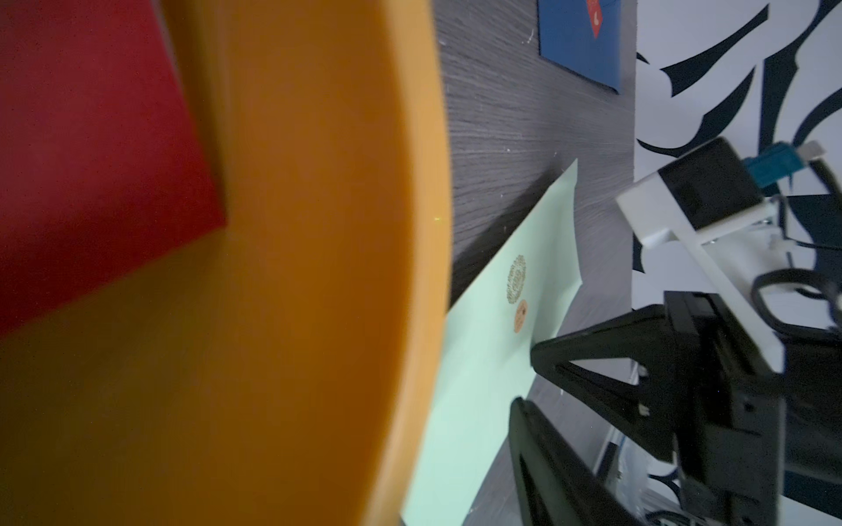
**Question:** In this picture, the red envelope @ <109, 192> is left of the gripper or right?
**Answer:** Left

